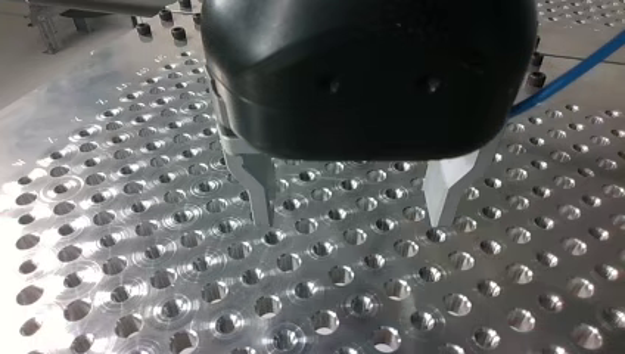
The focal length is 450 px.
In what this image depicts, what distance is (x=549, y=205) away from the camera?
18.6cm

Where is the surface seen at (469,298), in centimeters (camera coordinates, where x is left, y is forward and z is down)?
(-5.1, 15.1, 3.6)

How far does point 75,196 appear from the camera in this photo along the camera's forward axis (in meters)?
0.194

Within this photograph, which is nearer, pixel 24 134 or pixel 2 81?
pixel 24 134

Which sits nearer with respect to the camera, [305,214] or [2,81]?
[305,214]

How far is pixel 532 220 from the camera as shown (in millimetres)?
179

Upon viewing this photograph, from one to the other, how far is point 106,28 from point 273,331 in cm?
235.9

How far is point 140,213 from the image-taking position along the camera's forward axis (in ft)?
0.610

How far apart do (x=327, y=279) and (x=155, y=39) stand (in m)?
0.247

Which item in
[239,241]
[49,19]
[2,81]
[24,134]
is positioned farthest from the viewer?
[49,19]

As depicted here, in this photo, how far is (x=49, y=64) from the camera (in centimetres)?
186.0

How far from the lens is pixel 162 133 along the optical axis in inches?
9.07

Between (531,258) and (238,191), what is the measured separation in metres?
0.120

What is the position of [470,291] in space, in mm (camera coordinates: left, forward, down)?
(-52, 154, 34)

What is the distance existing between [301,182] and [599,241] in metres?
0.120

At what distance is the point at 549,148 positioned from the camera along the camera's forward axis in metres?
0.217

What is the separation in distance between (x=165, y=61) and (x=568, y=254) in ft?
0.840

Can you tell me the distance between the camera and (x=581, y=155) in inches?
8.37

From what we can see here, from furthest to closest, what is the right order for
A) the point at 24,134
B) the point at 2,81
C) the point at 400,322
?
the point at 2,81 > the point at 24,134 > the point at 400,322

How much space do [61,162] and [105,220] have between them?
52 millimetres

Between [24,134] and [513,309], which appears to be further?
[24,134]

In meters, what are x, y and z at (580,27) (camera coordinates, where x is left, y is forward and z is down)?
(-0.195, 0.334, -0.122)

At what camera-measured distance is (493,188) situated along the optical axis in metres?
0.195
